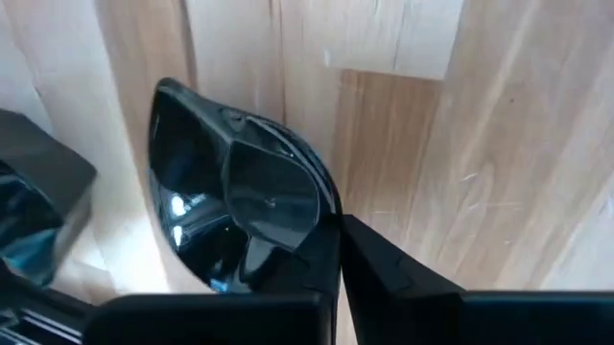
sensor-to-spot at (191, 169) distance (centimeters) = 11
the spot at (331, 78) distance from the spot at (356, 154) (centimeters) = 3
the spot at (90, 249) vs the spot at (331, 78) farther = spot at (90, 249)
the spot at (52, 53) camera distance (centimeters) = 13
